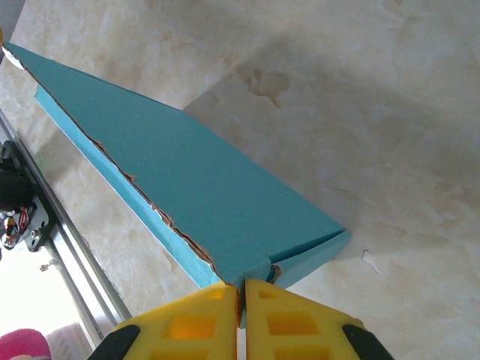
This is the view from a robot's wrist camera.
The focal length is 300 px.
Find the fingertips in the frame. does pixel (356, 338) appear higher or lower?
In the frame, pixel (356, 338) appears lower than the fingertips.

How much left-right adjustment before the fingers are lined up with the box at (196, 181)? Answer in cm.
My estimate is 2.3 centimetres to the left.

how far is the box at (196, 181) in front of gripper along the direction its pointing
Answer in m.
0.067 metres along the approach axis.

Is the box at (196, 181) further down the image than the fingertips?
No.

